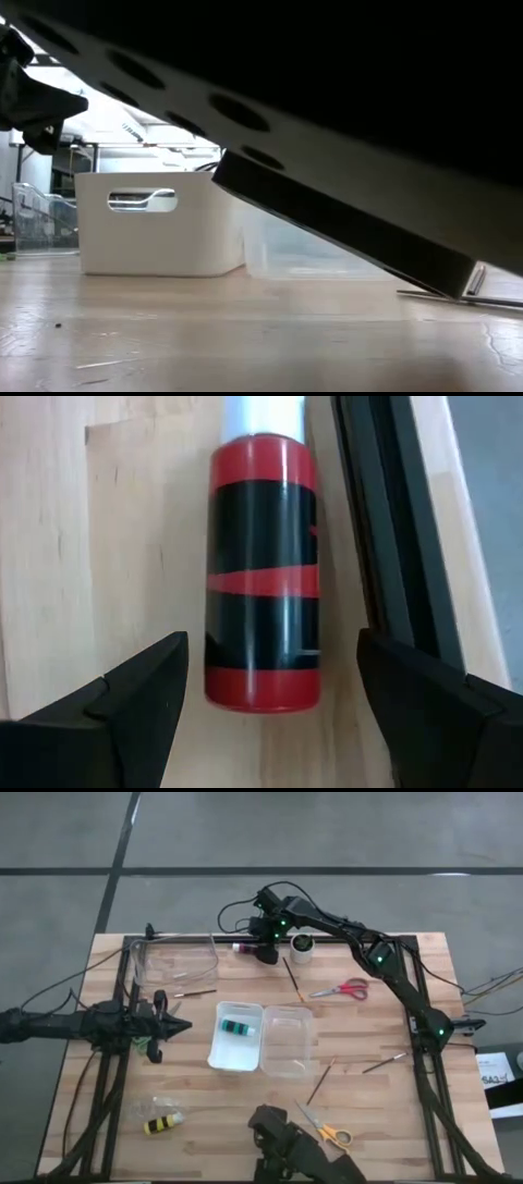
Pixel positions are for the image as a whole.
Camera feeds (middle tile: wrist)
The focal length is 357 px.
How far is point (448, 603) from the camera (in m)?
0.10
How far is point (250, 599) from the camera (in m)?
0.09
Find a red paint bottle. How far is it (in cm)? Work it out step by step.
Pixel: (262, 582)
Endpoints: (209, 554), (316, 554)
Size in pixels = 316 - 209 = 107 px
Actual size: about 3.0 cm
Depth = focal length * actual size / size in pixels = 357 * 3.0 / 107 = 10.0 cm
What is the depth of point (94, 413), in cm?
13.8
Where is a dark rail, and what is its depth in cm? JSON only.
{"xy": [393, 525], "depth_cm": 10.5}
